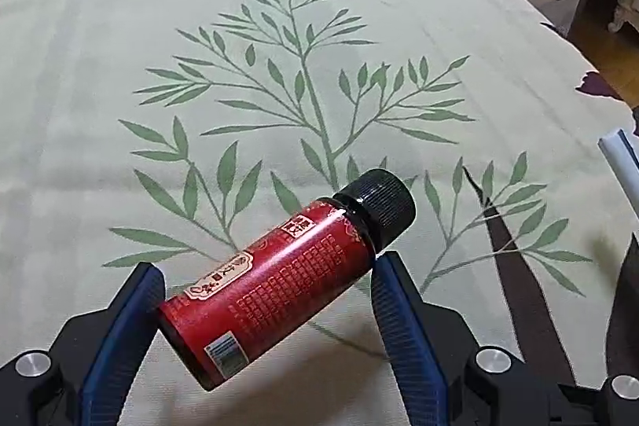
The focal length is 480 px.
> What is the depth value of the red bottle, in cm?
That's 10.6 centimeters.
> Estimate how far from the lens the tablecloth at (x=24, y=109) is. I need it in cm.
Roughly 22.1 centimeters from the viewpoint.
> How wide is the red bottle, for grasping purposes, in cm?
Roughly 2.2 centimeters.
